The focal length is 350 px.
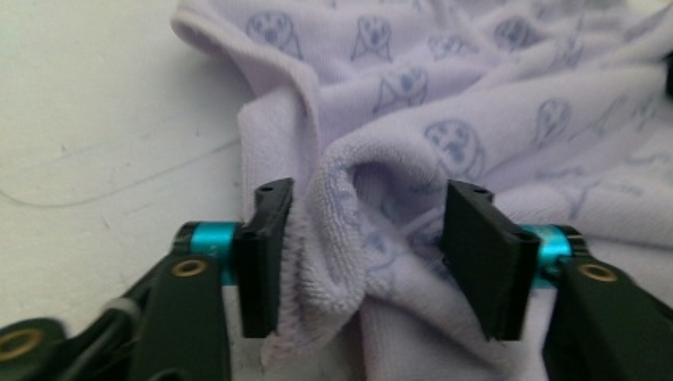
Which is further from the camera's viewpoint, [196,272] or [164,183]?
[164,183]

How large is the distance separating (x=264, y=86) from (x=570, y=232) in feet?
0.363

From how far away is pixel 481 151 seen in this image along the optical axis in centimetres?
11.6

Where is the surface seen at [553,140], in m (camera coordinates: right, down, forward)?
(0.086, -0.020, 0.135)

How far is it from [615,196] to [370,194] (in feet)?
0.276

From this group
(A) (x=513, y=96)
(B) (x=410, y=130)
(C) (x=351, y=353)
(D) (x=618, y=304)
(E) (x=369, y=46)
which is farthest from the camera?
(E) (x=369, y=46)

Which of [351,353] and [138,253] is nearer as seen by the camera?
[351,353]

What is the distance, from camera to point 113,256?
0.107 m

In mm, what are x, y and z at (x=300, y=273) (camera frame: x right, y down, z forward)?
(-9, 20, 83)

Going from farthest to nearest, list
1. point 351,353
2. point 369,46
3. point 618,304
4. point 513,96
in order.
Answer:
point 369,46 > point 513,96 > point 351,353 > point 618,304

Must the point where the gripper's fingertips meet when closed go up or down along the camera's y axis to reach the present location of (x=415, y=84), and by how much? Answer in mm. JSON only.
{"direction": "up", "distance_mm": 50}

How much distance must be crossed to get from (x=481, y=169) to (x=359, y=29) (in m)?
0.084

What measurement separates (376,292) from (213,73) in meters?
0.130

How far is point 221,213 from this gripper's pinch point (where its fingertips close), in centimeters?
5.0

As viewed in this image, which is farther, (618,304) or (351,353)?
(351,353)

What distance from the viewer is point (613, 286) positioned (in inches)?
2.48

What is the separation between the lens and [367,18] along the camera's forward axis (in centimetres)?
15.8

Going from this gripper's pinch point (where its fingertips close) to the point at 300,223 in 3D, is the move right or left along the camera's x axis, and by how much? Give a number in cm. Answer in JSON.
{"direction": "left", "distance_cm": 1.9}

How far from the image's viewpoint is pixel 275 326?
75 millimetres

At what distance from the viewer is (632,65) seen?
0.560 feet

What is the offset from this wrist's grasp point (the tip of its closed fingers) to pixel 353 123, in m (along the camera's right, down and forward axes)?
(-0.004, -0.032, 0.012)

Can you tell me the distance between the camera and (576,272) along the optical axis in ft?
0.217

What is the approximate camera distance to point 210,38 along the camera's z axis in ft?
0.448

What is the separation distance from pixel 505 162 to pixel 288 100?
0.080 meters

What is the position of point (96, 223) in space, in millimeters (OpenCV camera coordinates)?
(-79, 11, 112)

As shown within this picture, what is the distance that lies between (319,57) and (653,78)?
0.545ft

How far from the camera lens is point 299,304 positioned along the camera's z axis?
8.1cm
